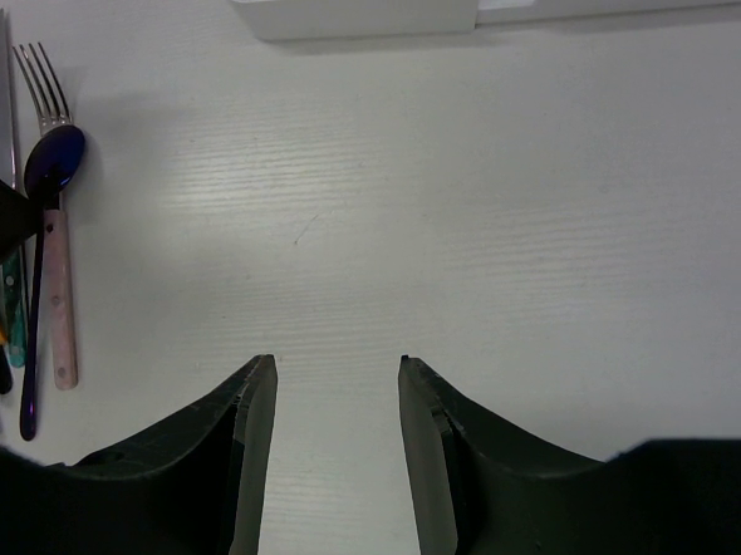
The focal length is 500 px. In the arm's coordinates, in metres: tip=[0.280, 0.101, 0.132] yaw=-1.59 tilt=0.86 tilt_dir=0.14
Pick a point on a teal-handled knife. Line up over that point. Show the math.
Teal-handled knife: at (0, 74)
Going straight down, the gripper lands at: (382, 332)
Gap right in the image ≈ -0.248 m
Gap up in the image ≈ 0.166 m
Image right, in the arm's axes = (cos(yaw), sin(yaw)) = (cos(-1.59), sin(-1.59)) = (-0.019, -1.000)
Image up, in the arm's axes = (-sin(yaw), cos(yaw)) = (1.000, -0.019)
Move = gap right × image right + gap up × image up = -0.248 × (-0.019, -1.000) + 0.166 × (1.000, -0.019) = (0.171, 0.245) m
Target = tip + move = (0.280, 0.101) + (0.171, 0.245) = (0.451, 0.346) m
Length of the move = √(0.171² + 0.245²) = 0.299 m
Lined up to begin with (within 0.02 m)? 0.299 ≥ 0.02, so no
